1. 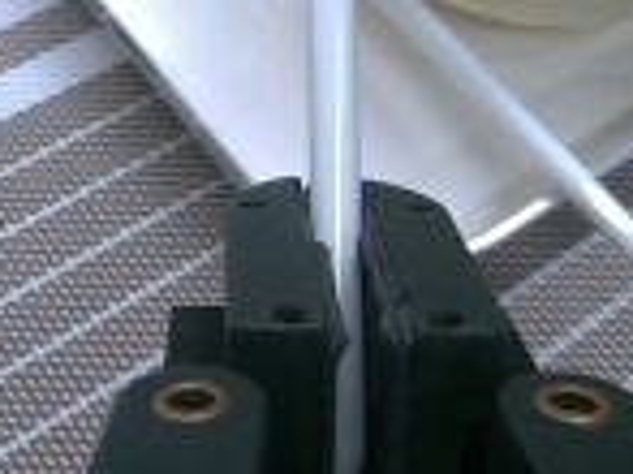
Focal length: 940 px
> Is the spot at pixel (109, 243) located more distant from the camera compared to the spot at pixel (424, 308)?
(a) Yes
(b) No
a
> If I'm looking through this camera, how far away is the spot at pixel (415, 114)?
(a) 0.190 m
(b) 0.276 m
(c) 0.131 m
a
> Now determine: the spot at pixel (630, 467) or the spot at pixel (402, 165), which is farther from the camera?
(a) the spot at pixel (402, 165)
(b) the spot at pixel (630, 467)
a
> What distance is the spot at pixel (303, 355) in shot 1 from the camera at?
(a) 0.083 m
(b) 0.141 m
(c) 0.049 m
a
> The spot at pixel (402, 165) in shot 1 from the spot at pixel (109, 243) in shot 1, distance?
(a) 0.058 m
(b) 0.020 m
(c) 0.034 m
a
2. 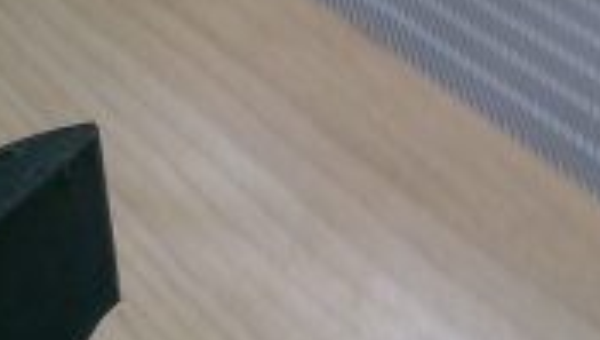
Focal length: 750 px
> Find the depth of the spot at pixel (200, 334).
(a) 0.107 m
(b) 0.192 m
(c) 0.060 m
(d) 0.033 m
b
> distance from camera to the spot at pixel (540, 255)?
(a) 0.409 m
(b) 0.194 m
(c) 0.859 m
b
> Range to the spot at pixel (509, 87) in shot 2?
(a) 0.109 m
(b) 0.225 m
b
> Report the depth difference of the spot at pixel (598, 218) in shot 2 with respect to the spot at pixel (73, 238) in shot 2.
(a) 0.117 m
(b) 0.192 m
a
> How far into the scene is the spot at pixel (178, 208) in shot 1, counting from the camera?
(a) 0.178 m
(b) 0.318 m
a
